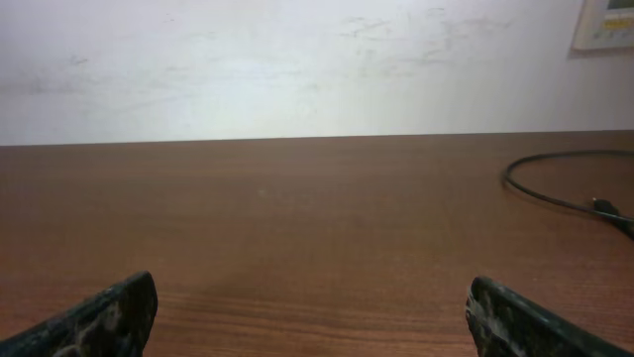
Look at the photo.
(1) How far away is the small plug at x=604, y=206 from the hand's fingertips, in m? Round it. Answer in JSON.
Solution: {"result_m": 0.45}
